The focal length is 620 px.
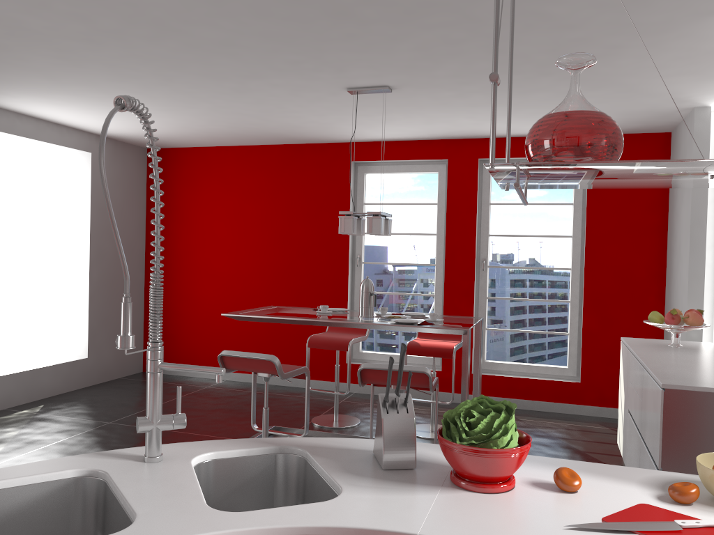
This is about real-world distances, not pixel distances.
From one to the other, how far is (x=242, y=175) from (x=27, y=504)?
5.56 m

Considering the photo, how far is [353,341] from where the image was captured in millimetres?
5088

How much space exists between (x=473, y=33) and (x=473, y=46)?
19 centimetres

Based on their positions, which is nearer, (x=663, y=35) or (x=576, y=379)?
(x=663, y=35)

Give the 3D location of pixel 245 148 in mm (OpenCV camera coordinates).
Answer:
(-1219, -1303, 6777)

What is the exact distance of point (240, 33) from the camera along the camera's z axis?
330 cm

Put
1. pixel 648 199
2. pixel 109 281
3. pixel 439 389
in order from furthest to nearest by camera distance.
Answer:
pixel 109 281, pixel 439 389, pixel 648 199

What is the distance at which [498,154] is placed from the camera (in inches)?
235

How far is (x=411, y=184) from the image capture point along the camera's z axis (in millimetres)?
6348

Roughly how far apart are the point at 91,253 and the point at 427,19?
4.65m

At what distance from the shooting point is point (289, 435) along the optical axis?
12.7ft

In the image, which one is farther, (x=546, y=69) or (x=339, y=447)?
(x=546, y=69)

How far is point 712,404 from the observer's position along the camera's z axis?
2773mm

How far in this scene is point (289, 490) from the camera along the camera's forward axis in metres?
1.76

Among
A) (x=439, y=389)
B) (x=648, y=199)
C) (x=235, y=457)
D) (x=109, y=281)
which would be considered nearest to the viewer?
(x=235, y=457)

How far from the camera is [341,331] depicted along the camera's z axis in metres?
5.43

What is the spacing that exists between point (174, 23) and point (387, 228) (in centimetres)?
192

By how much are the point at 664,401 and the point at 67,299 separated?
569 cm

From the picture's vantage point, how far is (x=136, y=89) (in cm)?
453

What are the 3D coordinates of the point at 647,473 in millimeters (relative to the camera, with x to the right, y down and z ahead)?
(762, 541, 1623)

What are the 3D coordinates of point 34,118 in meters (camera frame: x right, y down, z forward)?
(-2.92, -1.36, 5.61)

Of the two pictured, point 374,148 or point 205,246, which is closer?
point 374,148

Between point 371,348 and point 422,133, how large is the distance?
7.44 feet
